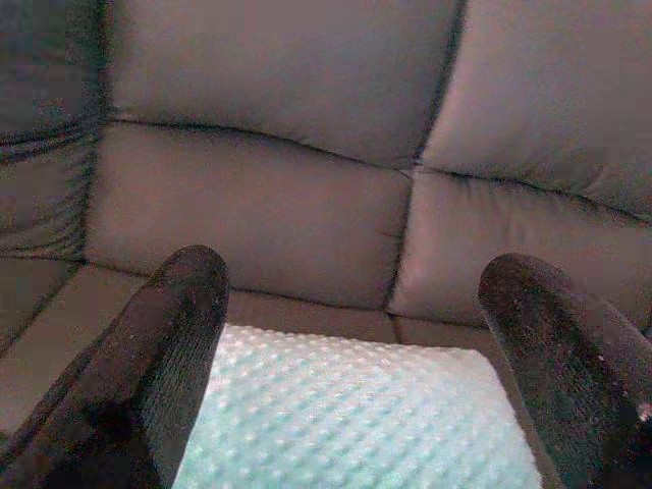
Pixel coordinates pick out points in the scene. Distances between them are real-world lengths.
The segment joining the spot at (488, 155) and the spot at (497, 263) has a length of 654 mm.
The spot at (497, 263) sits 99 mm from the camera.
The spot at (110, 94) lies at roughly 651 mm from the camera.
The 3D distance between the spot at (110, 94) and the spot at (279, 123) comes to 274 mm.
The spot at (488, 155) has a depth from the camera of 692 mm.
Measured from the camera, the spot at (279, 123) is 656 mm away.
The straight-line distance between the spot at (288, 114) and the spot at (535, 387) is 618 mm.
